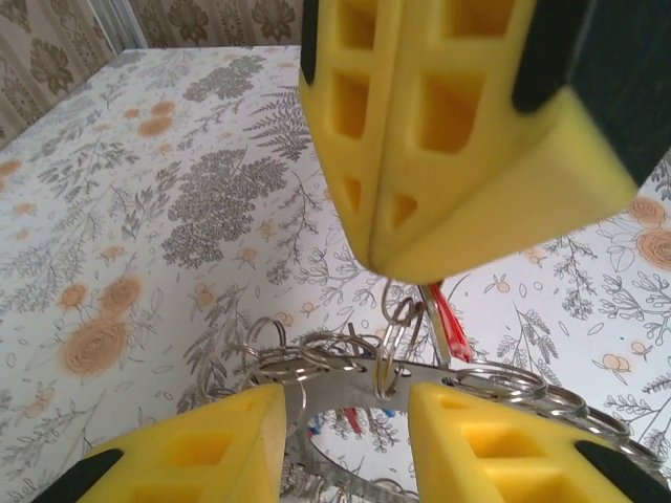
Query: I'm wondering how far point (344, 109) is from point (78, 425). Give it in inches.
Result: 10.4 in
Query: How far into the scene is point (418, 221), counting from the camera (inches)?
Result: 2.3 in
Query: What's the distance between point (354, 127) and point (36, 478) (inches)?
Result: 10.6 in
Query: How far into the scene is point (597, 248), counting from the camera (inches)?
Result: 11.3 in
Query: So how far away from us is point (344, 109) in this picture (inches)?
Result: 2.9 in
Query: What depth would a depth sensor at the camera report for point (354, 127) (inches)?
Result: 2.9 in
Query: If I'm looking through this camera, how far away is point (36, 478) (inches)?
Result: 8.8 in
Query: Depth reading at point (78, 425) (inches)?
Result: 9.5 in
